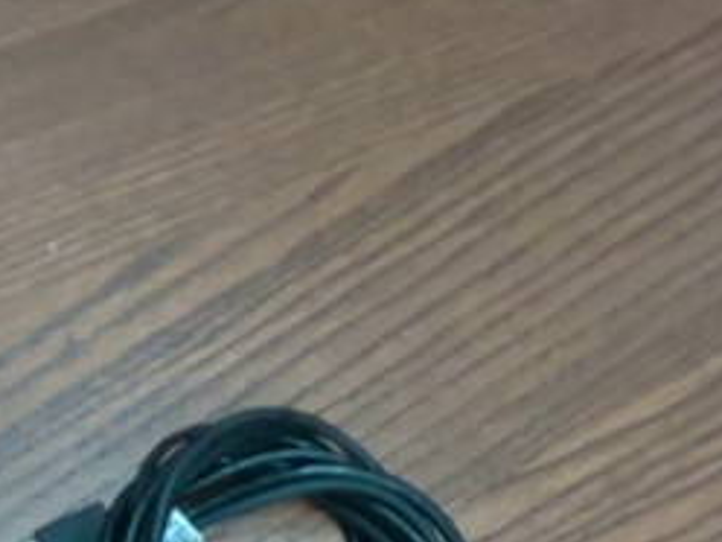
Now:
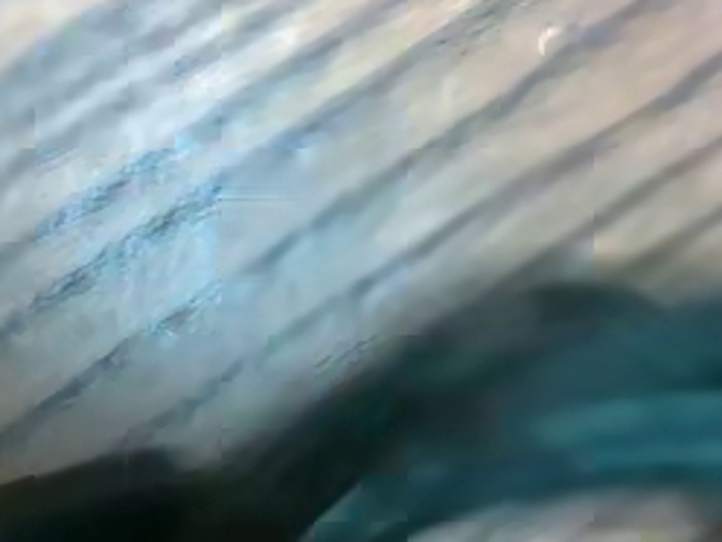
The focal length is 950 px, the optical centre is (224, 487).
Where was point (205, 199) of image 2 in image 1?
[119, 443]
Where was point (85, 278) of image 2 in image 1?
[76, 470]
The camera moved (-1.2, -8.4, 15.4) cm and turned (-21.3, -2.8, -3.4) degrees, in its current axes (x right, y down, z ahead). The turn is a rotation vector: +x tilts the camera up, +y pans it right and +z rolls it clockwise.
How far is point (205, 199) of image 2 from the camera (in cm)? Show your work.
Match in image 1: (119, 443)
Lens distortion: small
Without the rotation = (119, 443) rotated by (21.3, 2.8, 3.4) degrees = (173, 61)
Parallax in y = 61 - 199 = -138 px
Pixels from centre = 61 - 487 = -426 px
Depth = (focal length * move down - pixels from centre * move ahead) / parallax = (950 * (-8.4) - (-426) * 15.4) / (-138) = (-7980 - (-6560.4)) / (-138) = -1419.6 / (-138) = 10.3 cm
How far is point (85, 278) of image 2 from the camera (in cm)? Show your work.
Match in image 1: (76, 470)
Lens distortion: small
Without the rotation = (76, 470) rotated by (21.3, 2.8, 3.4) degrees = (126, 90)
Parallax in y = 90 - 278 = -188 px
Pixels from centre = 90 - 487 = -397 px
Depth = (focal length * move down - pixels from centre * move ahead) / parallax = (950 * (-8.4) - (-397) * 15.4) / (-188) = (-7980 - (-6113.8)) / (-188) = -1866.2 / (-188) = 9.9 cm
